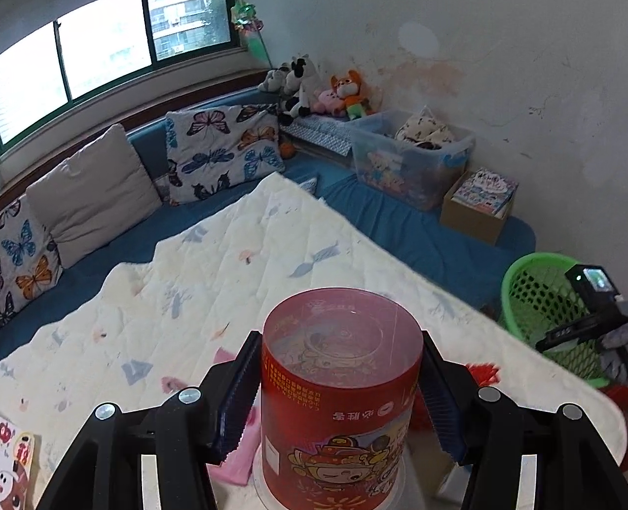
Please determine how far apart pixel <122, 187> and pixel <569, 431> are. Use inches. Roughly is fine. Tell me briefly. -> The estimated distance from pixel <569, 431> to pixel <122, 187> is 60 in.
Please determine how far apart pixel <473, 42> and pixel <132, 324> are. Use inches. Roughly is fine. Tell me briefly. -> The estimated distance from pixel <132, 324> to pixel <473, 42> is 48 in.
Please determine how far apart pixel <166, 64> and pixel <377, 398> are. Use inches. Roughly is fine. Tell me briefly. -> The estimated distance from pixel <377, 398> to pixel <166, 64> is 97 in.
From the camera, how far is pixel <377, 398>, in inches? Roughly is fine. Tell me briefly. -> Measured from the camera, pixel <377, 398> is 3 in away.
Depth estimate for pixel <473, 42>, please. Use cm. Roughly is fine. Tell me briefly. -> The camera is separated from pixel <473, 42> by 75 cm.
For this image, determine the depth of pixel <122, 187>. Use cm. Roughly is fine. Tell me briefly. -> Pixel <122, 187> is at a depth of 118 cm.
